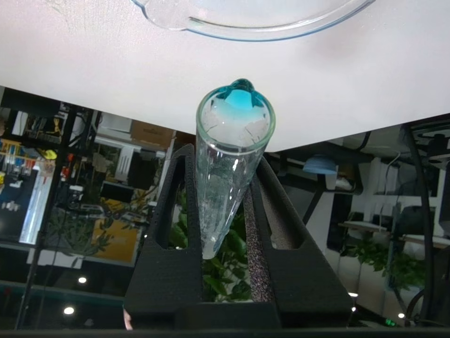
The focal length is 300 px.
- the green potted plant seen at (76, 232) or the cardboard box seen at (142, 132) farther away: the green potted plant
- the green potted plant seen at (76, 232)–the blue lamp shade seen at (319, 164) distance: 114 inches
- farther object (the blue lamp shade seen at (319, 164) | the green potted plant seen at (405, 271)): the green potted plant
